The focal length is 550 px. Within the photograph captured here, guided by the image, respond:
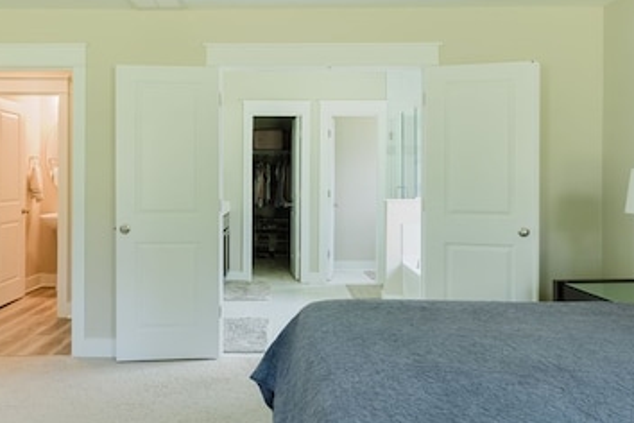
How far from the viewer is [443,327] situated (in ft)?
6.11

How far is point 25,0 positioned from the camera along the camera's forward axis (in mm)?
3239

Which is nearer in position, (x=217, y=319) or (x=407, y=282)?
(x=217, y=319)

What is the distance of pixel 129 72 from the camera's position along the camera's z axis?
11.2 feet

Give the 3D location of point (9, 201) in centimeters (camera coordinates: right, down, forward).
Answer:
(-295, -9, 494)

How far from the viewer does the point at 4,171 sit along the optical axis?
4.80 metres

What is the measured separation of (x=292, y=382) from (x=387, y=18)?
2.77 m

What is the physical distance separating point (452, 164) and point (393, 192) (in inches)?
88.3

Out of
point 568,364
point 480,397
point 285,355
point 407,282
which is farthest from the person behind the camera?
point 407,282

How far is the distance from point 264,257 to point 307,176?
2.03 m

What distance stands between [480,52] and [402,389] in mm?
3014

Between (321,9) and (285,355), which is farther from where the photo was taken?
(321,9)

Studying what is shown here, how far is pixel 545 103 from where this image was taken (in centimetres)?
381

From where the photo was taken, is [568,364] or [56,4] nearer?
[568,364]

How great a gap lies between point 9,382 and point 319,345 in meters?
2.37

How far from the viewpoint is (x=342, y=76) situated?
20.7ft

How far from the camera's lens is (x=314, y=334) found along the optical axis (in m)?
1.77

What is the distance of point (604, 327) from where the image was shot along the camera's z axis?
6.36ft

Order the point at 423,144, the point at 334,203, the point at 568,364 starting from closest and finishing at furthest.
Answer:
1. the point at 568,364
2. the point at 423,144
3. the point at 334,203

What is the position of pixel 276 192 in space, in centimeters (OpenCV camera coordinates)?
(-60, -27, 776)

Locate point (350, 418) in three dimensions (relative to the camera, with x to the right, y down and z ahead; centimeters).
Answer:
(6, 41, 111)

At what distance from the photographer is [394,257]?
18.4ft

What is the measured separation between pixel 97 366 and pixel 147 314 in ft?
1.46
